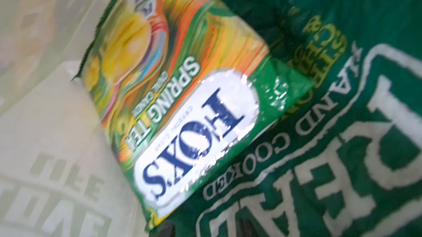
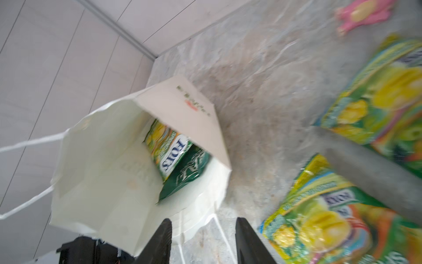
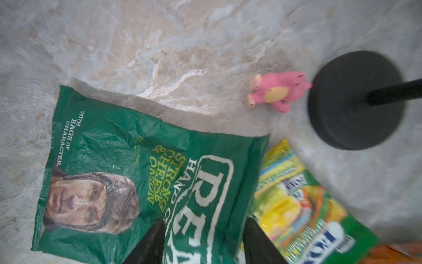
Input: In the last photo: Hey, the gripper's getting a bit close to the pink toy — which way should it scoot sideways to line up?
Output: right
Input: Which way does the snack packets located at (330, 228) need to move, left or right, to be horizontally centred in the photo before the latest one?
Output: left
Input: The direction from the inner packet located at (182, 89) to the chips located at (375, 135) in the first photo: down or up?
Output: down
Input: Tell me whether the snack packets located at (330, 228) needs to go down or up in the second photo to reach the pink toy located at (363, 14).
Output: up
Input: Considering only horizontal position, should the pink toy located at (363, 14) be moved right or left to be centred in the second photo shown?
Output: left
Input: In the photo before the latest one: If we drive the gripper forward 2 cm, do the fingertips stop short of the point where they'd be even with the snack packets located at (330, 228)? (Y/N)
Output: Y
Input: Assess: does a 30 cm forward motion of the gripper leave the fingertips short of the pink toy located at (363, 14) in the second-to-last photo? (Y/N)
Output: N
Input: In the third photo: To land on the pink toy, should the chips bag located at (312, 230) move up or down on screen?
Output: up
